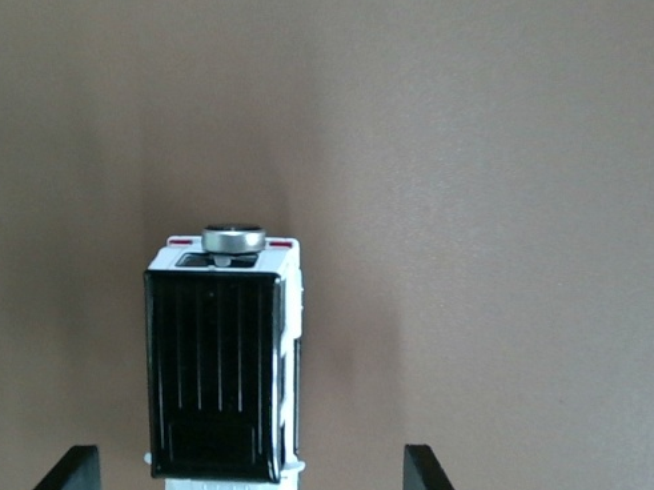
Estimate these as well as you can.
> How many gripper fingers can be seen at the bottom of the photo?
Two gripper fingers can be seen.
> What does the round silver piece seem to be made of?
It seems to be made of metal or shiny plastic.
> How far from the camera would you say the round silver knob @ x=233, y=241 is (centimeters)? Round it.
The round silver knob @ x=233, y=241 sits about 16 cm away.
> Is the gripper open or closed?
It is open.
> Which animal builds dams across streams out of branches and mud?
Beavers build dams out of branches and mud.
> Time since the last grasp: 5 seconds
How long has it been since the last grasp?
It has been 5 seconds since the last grasp.
